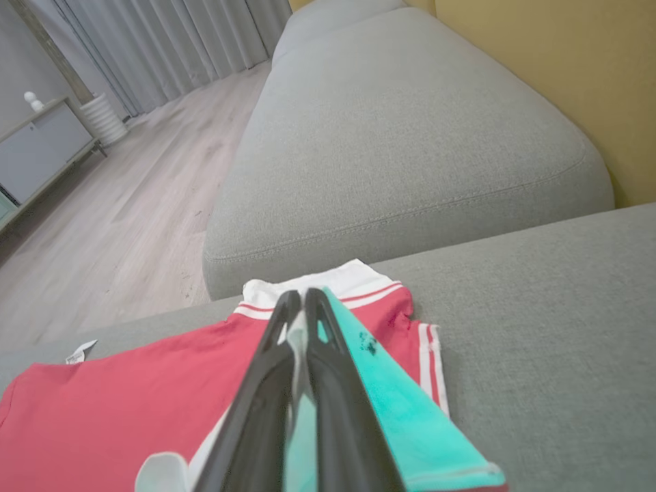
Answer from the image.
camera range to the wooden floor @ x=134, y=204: 5.5 feet
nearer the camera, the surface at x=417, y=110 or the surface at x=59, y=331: the surface at x=417, y=110
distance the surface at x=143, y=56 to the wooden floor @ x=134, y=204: 7.5 feet
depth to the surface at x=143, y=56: 10.3 feet
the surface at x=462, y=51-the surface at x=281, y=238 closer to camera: the surface at x=281, y=238
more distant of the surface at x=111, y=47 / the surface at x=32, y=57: the surface at x=111, y=47
